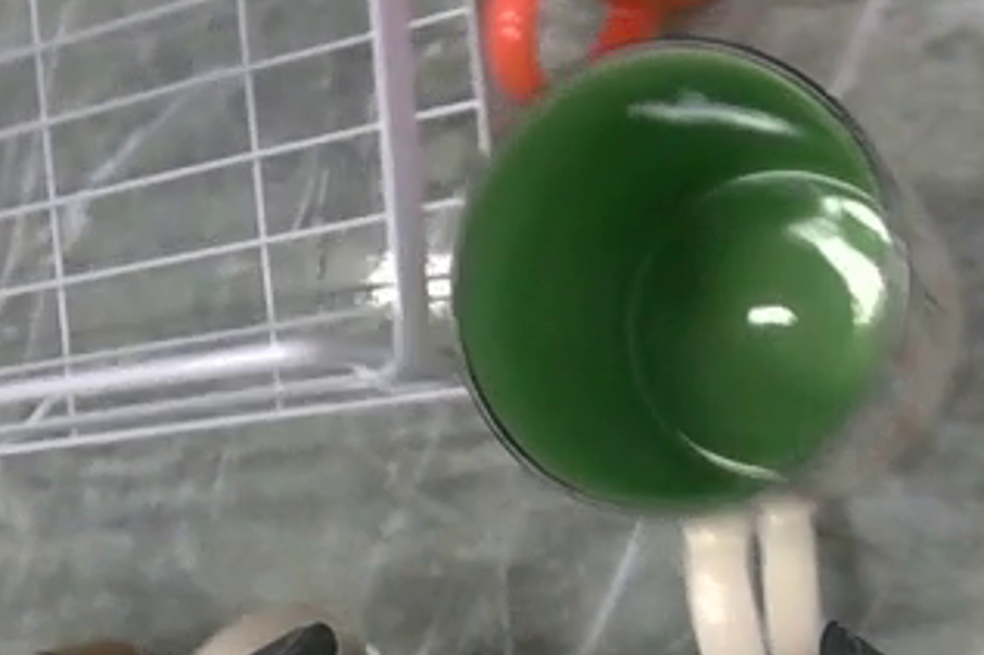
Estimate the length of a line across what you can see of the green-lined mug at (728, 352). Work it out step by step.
Physical size ≈ 9.1 cm
Opposite edges: (569, 489), (901, 205)
Size in the image = √((901 - 569)² + (489 - 205)²) = 437 px
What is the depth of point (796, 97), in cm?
24.9
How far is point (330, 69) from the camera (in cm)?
41.5
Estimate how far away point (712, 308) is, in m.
0.358
